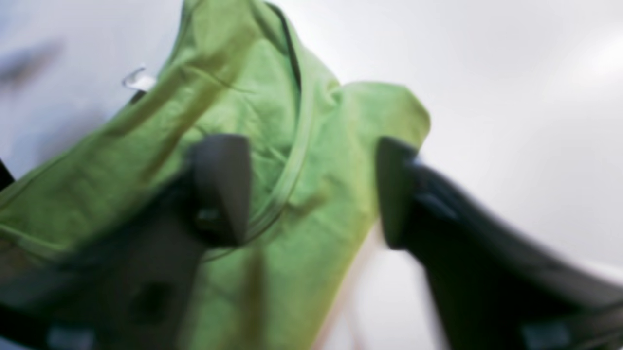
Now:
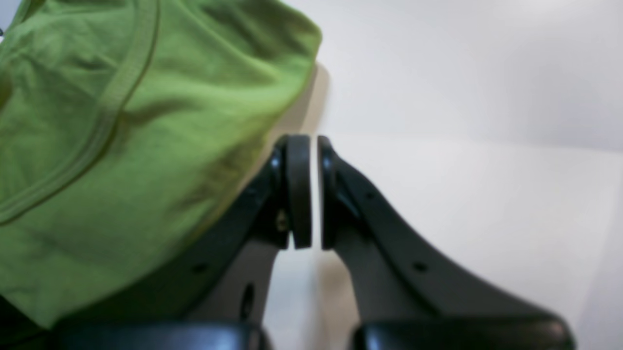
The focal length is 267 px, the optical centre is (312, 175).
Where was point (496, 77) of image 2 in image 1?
[555, 192]
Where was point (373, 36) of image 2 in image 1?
[461, 142]
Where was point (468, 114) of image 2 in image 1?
[528, 222]
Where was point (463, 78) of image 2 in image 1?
[528, 189]
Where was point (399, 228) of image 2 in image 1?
on the gripper
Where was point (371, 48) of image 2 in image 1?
[458, 152]
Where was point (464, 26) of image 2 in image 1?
[534, 143]
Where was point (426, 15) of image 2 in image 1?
[505, 130]
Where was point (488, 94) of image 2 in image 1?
[546, 206]
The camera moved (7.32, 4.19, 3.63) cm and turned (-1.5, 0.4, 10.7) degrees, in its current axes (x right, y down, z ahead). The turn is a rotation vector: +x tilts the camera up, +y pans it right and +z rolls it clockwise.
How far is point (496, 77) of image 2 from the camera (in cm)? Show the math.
Same point in image 1: (555, 192)
Lens distortion: small
Corrected for the turn = (555, 192) rotated by (1.5, -0.4, -10.7) degrees = (550, 140)
Disparity in y = 140 − 77 = 63 px
Pixels from centre = 140 − 175 = -35 px
Depth = (focal length × move down − pixels from centre × move ahead) / disparity = (267 × 4.19 − (-35) × 3.63) / 63 = (1118.73 − (-127.05)) / 63 = 1245.78 / 63 = 19.8 cm
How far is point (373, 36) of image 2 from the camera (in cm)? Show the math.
Same point in image 1: (461, 142)
Lens distortion: small
Corrected for the turn = (461, 142) rotated by (1.5, -0.4, -10.7) degrees = (450, 108)
Disparity in x = 450 − 373 = 77 px
Pixels from centre = 450 − 312 = 138 px
Depth = (focal length × move right − pixels from centre × move ahead) / disparity = (267 × 7.32 − 138 × 3.63) / 77 = (1954.44 − 500.94) / 77 = 1453.5 / 77 = 18.9 cm
